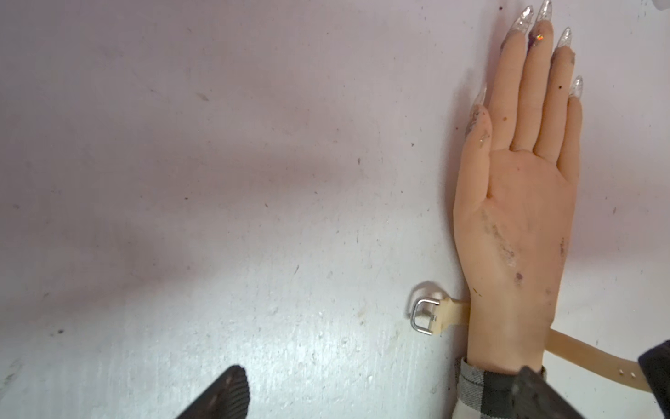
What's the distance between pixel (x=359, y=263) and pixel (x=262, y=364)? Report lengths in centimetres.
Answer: about 6.2 centimetres
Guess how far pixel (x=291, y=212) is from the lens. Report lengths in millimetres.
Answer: about 142 millimetres
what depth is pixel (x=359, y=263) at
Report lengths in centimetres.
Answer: about 16.1 centimetres
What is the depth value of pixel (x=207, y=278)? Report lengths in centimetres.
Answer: about 13.1 centimetres
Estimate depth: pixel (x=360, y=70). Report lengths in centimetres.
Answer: about 14.8 centimetres
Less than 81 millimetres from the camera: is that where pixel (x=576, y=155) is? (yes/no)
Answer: no
